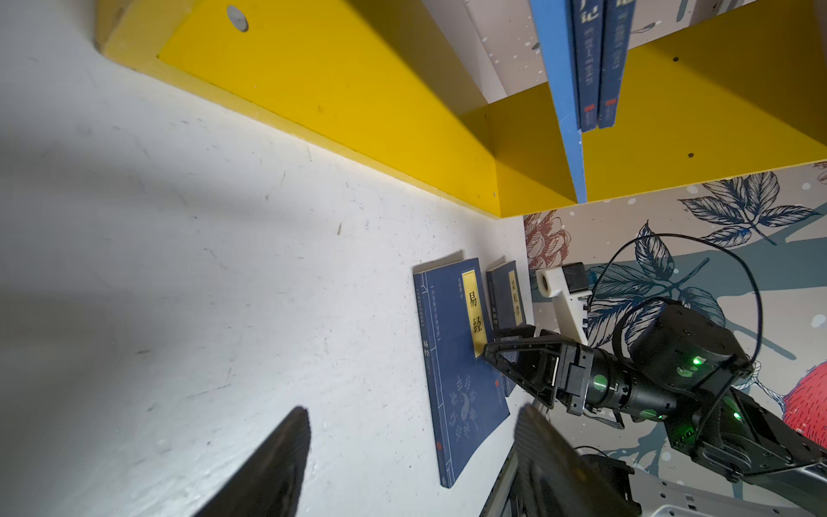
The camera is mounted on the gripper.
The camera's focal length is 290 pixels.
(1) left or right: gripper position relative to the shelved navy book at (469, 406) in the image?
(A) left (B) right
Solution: A
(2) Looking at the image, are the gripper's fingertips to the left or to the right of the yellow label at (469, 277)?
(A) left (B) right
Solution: A
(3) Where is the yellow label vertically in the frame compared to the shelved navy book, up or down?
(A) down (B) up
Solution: B
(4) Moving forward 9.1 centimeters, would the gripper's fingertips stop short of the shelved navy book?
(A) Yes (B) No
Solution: A
